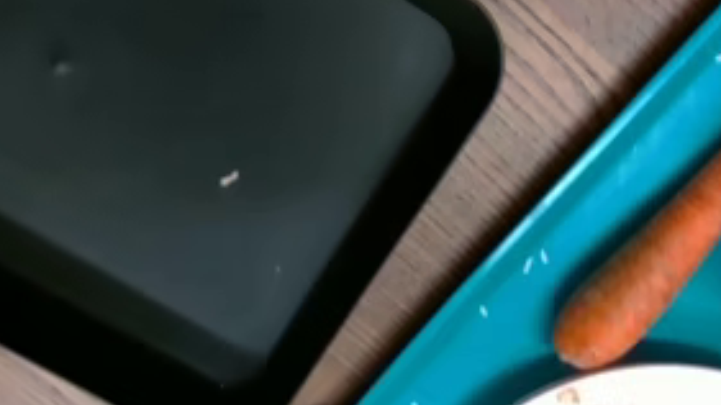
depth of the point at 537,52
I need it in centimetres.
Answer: 31.3
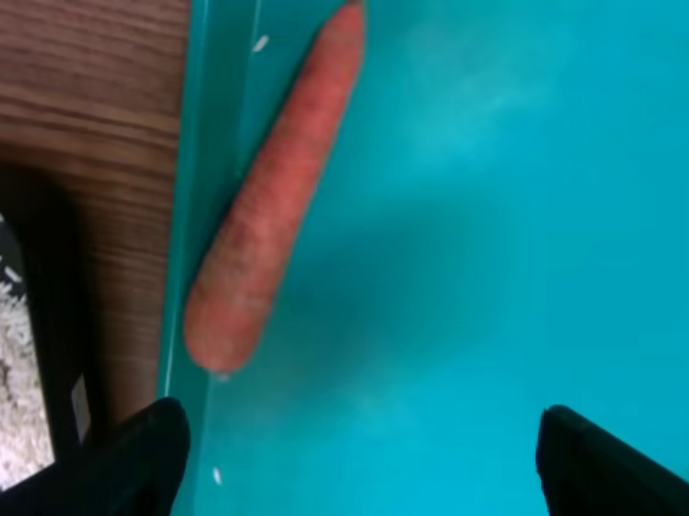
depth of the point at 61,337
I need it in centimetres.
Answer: 16.0
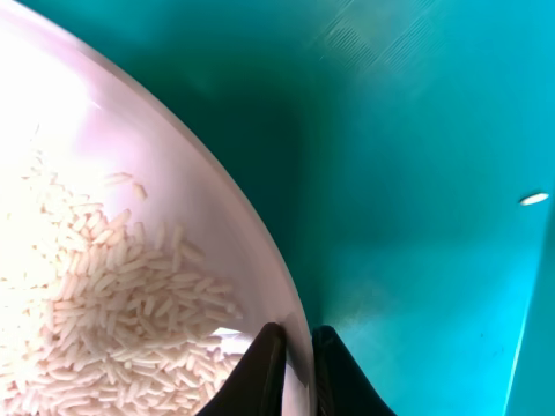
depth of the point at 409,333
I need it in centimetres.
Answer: 10.4
